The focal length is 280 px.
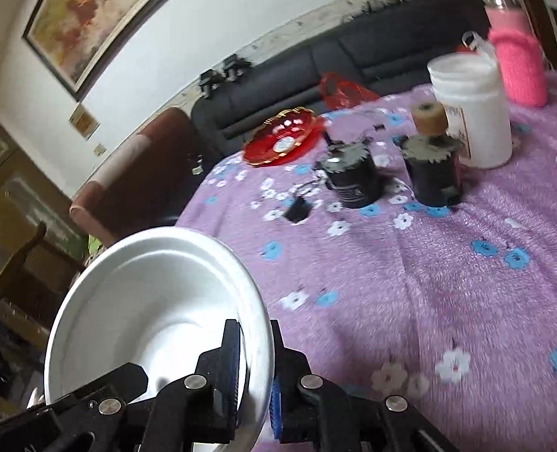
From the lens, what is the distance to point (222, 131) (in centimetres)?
147.6

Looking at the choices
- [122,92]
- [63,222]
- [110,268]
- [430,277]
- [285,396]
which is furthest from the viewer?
[63,222]

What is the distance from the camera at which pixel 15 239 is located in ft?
6.437

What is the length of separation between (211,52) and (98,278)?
168.9 cm

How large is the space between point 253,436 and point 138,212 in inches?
56.36

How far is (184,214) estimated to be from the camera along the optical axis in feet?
1.789

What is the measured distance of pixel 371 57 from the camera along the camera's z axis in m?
1.032

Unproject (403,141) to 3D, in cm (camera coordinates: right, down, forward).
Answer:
(12.8, -8.8, 25.3)

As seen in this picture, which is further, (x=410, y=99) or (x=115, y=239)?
(x=115, y=239)

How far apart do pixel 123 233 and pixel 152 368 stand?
4.217 ft

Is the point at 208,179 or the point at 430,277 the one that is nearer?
the point at 430,277

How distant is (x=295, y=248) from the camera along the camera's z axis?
1.016 ft

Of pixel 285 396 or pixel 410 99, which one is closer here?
pixel 285 396

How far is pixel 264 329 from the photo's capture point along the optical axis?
90mm

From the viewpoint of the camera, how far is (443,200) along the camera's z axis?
229mm

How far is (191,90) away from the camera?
5.290 ft

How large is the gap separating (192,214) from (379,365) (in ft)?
1.467

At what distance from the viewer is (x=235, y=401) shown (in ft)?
0.226

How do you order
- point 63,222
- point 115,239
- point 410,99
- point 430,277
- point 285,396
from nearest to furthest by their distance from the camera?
point 285,396
point 430,277
point 410,99
point 115,239
point 63,222

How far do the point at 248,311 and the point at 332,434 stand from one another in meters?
0.052

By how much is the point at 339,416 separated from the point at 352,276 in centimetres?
18.7

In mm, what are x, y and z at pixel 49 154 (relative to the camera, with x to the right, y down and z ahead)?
(-2528, -905, 2267)

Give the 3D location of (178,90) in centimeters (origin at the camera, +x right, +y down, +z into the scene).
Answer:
(-63.9, -93.1, 162.1)
